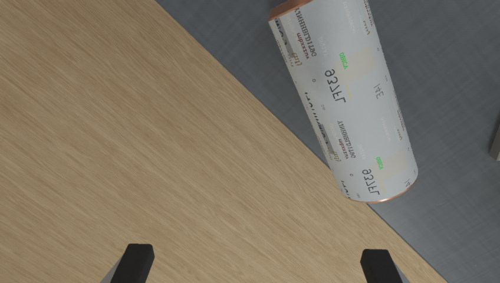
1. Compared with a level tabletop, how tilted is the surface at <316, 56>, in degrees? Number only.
23
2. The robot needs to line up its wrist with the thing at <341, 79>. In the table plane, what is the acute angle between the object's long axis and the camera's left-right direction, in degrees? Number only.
64
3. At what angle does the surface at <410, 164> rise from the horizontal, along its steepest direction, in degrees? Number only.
49
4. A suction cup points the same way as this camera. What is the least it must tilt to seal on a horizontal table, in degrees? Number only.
25
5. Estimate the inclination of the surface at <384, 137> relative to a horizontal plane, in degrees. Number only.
20
